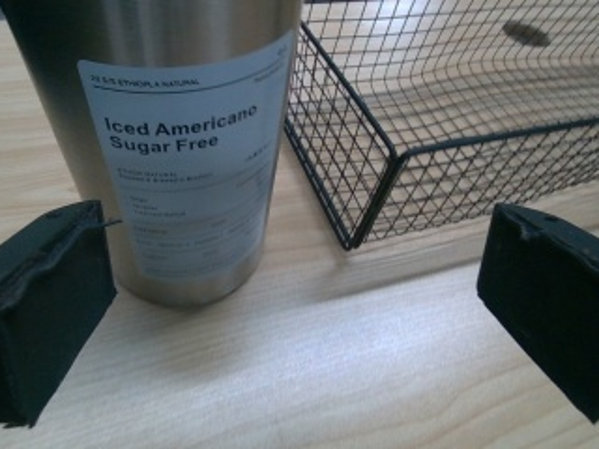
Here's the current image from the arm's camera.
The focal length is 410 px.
Input: Need the closer of point x=453, y=274 and point x=598, y=38 to the camera.
1: point x=453, y=274 2: point x=598, y=38
Output: 1: point x=453, y=274
Input: So how far away from us is point x=384, y=401 in this picture?
1: 19.2 centimetres 2: 32.1 centimetres
Output: 1: 19.2 centimetres
Input: In this picture, how far from the camera is point x=410, y=307?
1: 39.5 centimetres 2: 22.3 centimetres
Output: 2: 22.3 centimetres
Input: From point x=453, y=88, how far is point x=410, y=307?
1: 22.2 centimetres 2: 10.2 centimetres
Output: 1: 22.2 centimetres
Input: Where along the depth axis is point x=453, y=88, counting from the camera?
1: 17.4 centimetres 2: 151.0 centimetres 3: 73.5 centimetres 4: 35.8 centimetres
Output: 4: 35.8 centimetres
Input: distance point x=598, y=38 and point x=384, y=401
1: 218.6 centimetres 2: 47.2 centimetres 3: 131.1 centimetres 4: 78.6 centimetres
Output: 2: 47.2 centimetres
Input: Checking: how far is point x=300, y=403 from my camera right now?
1: 11.3 centimetres 2: 6.8 centimetres 3: 18.5 centimetres
Output: 3: 18.5 centimetres
